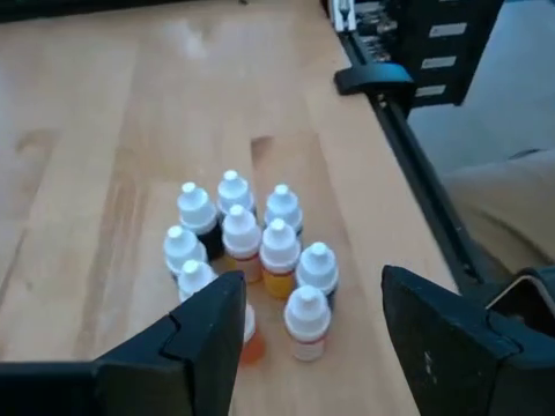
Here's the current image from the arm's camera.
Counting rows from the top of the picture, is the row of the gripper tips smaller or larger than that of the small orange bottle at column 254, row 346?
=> The row number is smaller for the gripper tips.
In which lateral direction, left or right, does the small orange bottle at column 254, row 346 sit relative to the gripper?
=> The small orange bottle at column 254, row 346? left.
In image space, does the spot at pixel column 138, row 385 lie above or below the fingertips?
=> The spot at pixel column 138, row 385 appears below the fingertips in the shot.
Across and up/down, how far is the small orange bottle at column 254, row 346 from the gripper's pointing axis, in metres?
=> Shift 0.019 m left and 0.051 m down.
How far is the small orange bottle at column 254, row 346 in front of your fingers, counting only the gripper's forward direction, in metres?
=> About 0.031 m.
